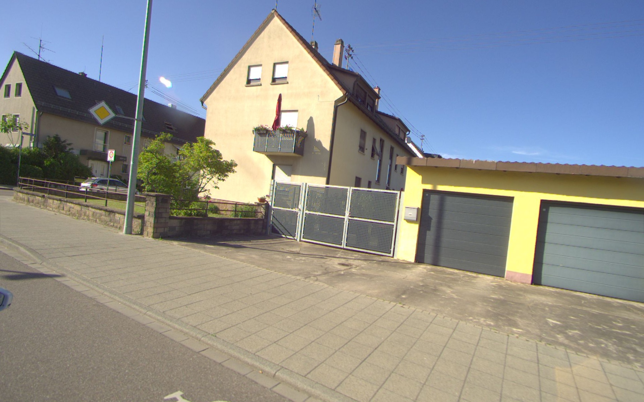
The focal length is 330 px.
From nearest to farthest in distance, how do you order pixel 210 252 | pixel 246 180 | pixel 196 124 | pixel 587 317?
pixel 587 317, pixel 210 252, pixel 246 180, pixel 196 124

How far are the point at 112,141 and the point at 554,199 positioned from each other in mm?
35427

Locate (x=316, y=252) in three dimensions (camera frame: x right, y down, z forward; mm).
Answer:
(-192, 1198, 9694)

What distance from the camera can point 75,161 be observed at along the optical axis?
87.9 feet

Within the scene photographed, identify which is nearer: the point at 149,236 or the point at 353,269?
the point at 353,269

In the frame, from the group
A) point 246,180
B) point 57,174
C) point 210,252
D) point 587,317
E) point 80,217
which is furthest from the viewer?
point 57,174

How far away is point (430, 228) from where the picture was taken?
31.9ft

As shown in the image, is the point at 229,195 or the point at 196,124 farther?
the point at 196,124

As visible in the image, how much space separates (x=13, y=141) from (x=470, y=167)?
3573cm

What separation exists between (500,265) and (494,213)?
1365 mm

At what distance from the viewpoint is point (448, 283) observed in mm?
7507

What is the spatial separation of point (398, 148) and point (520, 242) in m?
19.4

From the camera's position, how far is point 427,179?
968 centimetres

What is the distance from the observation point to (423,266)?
9.25 metres

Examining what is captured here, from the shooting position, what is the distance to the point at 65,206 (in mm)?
10902

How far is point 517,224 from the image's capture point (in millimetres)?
8664

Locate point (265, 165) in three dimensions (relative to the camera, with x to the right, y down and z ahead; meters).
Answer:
(-3.14, -2.34, 17.97)

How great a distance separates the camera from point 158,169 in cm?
1413

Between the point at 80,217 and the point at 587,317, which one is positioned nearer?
the point at 587,317

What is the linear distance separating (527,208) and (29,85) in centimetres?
3599

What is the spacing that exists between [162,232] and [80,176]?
83.2 ft

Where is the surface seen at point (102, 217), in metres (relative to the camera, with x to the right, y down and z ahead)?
(-6.48, 0.21, 9.68)

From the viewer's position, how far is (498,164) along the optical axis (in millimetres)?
8467
